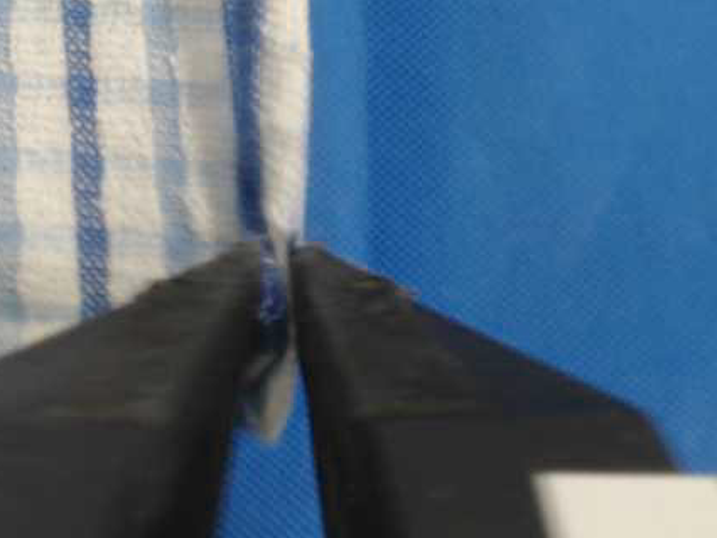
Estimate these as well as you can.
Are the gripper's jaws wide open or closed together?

The jaws are closed together, with only a narrow gap between them.

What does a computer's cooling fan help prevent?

Overheating

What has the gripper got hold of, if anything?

It is pinching the edge of a striped, checked cloth.

Any idea how far pixel (216, 159) is from the towel near (2, 90)?

4cm

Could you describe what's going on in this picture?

A dark two-fingered gripper reaches in from the bottom over a bright blue, textured surface. A white cloth with blue stripes lies at the upper left, and its edge runs down between the fingers. Part of a white object also shows in the bottom right corner.

